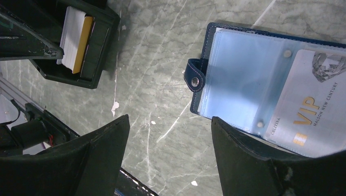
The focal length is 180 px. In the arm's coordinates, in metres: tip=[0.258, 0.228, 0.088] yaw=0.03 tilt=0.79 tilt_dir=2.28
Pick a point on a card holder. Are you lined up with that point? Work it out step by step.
Card holder: at (244, 77)
Spot straight below the gripper: (202, 100)
Gap right in the image: about 0.044 m
Gap up in the image: about 0.031 m
Image right, in the arm's axes = (cos(yaw), sin(yaw)) = (cos(0.03), sin(0.03)) = (1.000, 0.030)
Image up, in the arm's axes = (-sin(yaw), cos(yaw)) = (-0.030, 1.000)
Move = gap right * image right + gap up * image up = 0.044 * (1.000, 0.030) + 0.031 * (-0.030, 1.000) = (0.043, 0.032) m
Goal = tip + move = (0.258, 0.228) + (0.043, 0.032) = (0.301, 0.260) m
Length of the move = sqrt(0.043^2 + 0.032^2) = 0.054 m
Lined up (within 0.02 m)? 0.054 >= 0.02, so no
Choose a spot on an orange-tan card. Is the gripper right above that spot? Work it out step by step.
Orange-tan card: at (84, 42)
Spot straight below the gripper: (202, 100)
Gap right in the image: about -0.147 m
Gap up in the image: about 0.063 m
Image right, in the arm's axes = (cos(yaw), sin(yaw)) = (cos(0.03), sin(0.03)) = (1.000, 0.030)
Image up, in the arm's axes = (-sin(yaw), cos(yaw)) = (-0.030, 1.000)
Move = gap right * image right + gap up * image up = -0.147 * (1.000, 0.030) + 0.063 * (-0.030, 1.000) = (-0.149, 0.059) m
Goal = tip + move = (0.258, 0.228) + (-0.149, 0.059) = (0.109, 0.287) m
Length of the move = sqrt((-0.149)^2 + 0.059^2) = 0.160 m
Lined up (within 0.02 m)? 0.160 >= 0.02, so no
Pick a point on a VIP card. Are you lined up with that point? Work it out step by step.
VIP card: at (310, 110)
Spot straight below the gripper: (202, 100)
Gap right in the image: about 0.100 m
Gap up in the image: about 0.008 m (as if seen from straight overhead; perspective puts the point's pixel below the landing spot)
Image right, in the arm's axes = (cos(yaw), sin(yaw)) = (cos(0.03), sin(0.03)) = (1.000, 0.030)
Image up, in the arm's axes = (-sin(yaw), cos(yaw)) = (-0.030, 1.000)
Move = gap right * image right + gap up * image up = 0.100 * (1.000, 0.030) + 0.008 * (-0.030, 1.000) = (0.100, 0.011) m
Goal = tip + move = (0.258, 0.228) + (0.100, 0.011) = (0.358, 0.239) m
Length of the move = sqrt(0.100^2 + 0.011^2) = 0.101 m
Lined up (within 0.02 m)? 0.101 >= 0.02, so no
